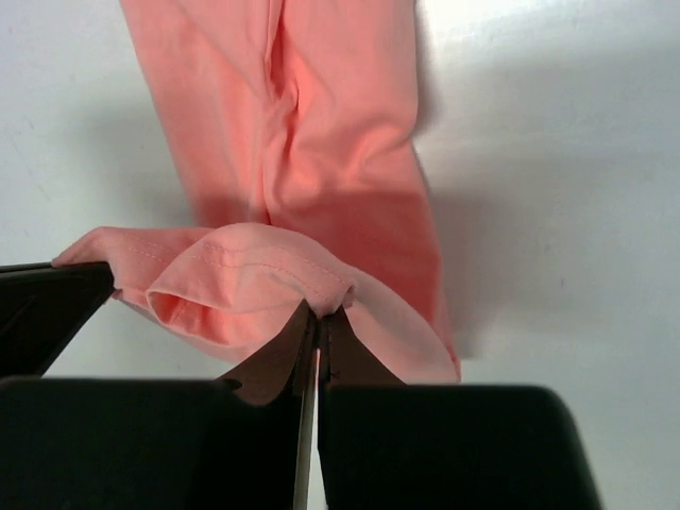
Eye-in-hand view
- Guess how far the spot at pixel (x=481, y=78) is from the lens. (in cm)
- 20.1 centimeters
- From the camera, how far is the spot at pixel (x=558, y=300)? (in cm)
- 23.9 centimeters
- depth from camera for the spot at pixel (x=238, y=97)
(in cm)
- 23.5 centimeters
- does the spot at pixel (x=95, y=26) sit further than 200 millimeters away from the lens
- yes
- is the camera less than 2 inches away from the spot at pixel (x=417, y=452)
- yes
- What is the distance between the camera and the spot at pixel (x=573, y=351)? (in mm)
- 251 millimeters
